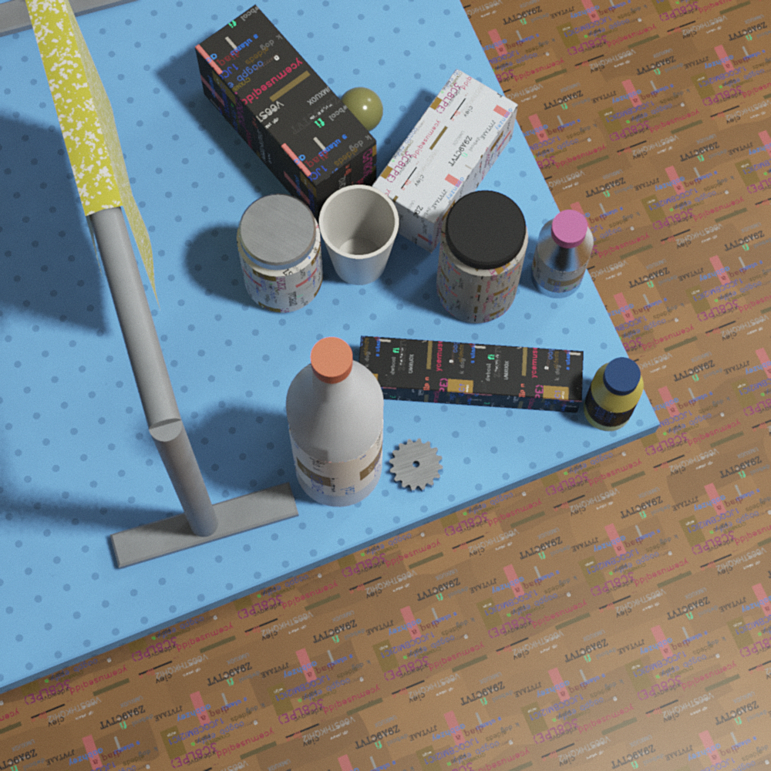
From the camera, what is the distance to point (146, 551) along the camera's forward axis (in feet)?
4.999

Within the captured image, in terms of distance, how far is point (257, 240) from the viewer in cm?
149.7

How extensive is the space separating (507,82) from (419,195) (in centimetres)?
118.7

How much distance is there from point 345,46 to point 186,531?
489 millimetres

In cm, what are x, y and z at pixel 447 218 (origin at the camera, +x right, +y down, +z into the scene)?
(5.1, -13.8, 147.7)

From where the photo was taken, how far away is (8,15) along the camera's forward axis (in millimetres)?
1676

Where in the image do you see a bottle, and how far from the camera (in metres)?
[614,394], 1.494 metres

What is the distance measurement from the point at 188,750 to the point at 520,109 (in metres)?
1.060

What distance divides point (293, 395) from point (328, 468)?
8.4 centimetres

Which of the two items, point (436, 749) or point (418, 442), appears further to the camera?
point (436, 749)

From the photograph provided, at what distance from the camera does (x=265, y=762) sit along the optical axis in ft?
7.860

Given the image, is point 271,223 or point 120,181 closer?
point 120,181

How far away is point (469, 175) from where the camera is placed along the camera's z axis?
157.2 centimetres

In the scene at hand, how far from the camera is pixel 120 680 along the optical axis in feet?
7.963

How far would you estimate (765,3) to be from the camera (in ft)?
9.007

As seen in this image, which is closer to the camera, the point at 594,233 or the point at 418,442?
the point at 418,442

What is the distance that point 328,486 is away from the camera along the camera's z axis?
1.483 meters

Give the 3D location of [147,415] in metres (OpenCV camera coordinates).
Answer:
(-0.165, 0.021, 1.235)
